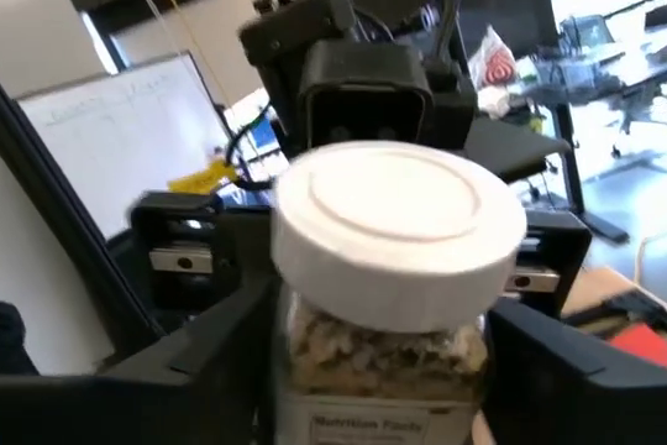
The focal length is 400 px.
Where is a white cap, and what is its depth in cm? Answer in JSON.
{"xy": [402, 223], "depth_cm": 6.5}
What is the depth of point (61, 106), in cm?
234.8
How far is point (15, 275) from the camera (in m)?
2.08
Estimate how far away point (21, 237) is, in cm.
219.5
